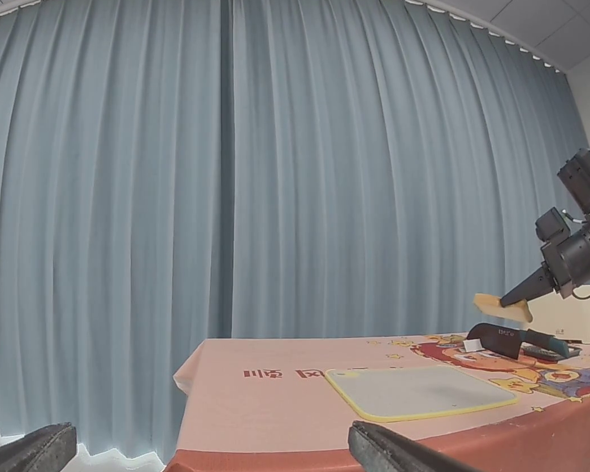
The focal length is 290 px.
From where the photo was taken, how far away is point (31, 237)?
41.26 inches

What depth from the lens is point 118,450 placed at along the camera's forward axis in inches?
40.25

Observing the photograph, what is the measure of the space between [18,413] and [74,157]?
1406 mm

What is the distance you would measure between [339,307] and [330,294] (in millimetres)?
75

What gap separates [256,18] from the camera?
60.05 inches

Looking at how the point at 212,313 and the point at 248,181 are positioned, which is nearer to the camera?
the point at 212,313

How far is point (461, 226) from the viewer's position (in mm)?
1599

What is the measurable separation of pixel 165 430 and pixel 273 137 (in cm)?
146.9

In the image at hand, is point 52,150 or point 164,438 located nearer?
point 164,438

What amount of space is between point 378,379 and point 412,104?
64.35 inches

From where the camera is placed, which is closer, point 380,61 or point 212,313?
point 212,313

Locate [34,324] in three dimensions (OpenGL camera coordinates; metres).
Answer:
(-1.223, -0.398, -0.984)

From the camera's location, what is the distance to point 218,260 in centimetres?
124.6

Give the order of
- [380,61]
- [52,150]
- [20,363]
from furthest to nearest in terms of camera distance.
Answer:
[380,61] → [52,150] → [20,363]

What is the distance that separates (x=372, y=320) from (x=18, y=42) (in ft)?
8.783

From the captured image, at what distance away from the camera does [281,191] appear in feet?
4.439

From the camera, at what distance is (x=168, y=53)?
1364 millimetres

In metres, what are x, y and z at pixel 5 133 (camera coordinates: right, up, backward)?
(-1.511, 0.668, -1.077)

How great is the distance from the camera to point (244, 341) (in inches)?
28.44

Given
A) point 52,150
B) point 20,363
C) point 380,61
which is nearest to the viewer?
point 20,363

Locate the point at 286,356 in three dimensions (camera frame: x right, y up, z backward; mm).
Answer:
(-9, -251, -592)

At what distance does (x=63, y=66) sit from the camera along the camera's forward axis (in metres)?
1.230

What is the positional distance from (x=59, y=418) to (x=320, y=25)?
260.5cm
